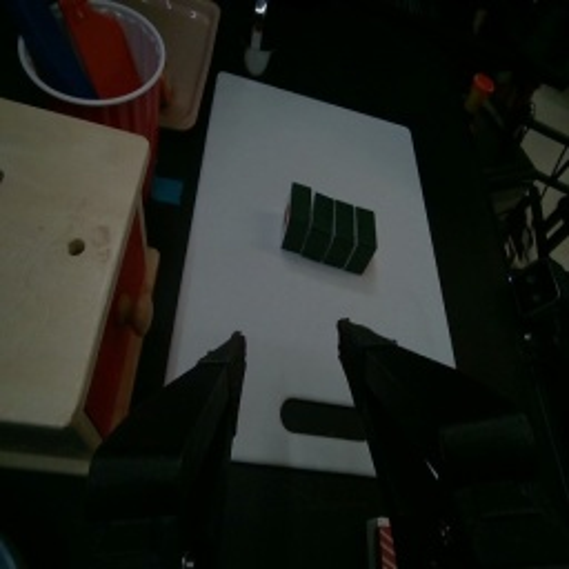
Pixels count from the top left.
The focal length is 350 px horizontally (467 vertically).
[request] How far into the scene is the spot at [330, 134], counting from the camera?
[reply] 17.6 inches.
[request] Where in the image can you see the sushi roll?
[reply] [334, 225]
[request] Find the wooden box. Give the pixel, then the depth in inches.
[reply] [65, 245], 7.3 inches
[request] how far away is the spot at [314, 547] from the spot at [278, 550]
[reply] 1.1 inches.
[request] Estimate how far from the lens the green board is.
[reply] No green board visible.
